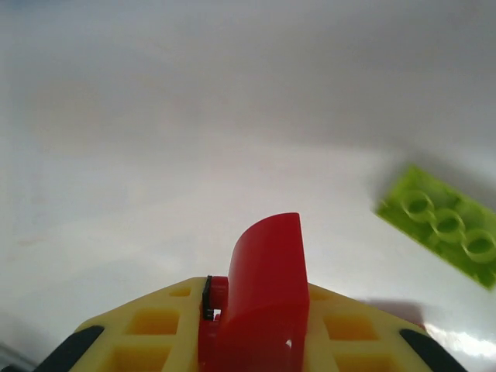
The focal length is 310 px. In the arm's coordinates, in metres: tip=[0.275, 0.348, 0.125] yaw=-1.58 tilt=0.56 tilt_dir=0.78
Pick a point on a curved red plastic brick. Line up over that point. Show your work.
Curved red plastic brick: at (267, 264)
Going straight down, the gripper lands at: (320, 226)
Error right in the picture ≈ 0.012 m, after correcting for the viewing angle (in raw pixels, the point is left of the landing spot)
Error up in the picture ≈ 0.017 m, after correcting for the viewing angle (in raw pixels, the point is below the landing spot)
Picture right, in the arm's axes = (cos(yaw), sin(yaw)) = (cos(-1.58), sin(-1.58)) = (-0.009, -1.000)
Picture up, in the arm's axes = (-sin(yaw), cos(yaw)) = (1.000, -0.009)
Move = error right × picture right + error up × picture up = 0.012 × (-0.009, -1.000) + 0.017 × (1.000, -0.009) = (0.017, -0.012) m
Target = tip + move = (0.275, 0.348) + (0.017, -0.012) = (0.292, 0.336) m
Length of the move = √(0.017² + (-0.012)²) = 0.021 m
Lined up before moving (within 0.02 m)? 0.021 ≥ 0.02, so no
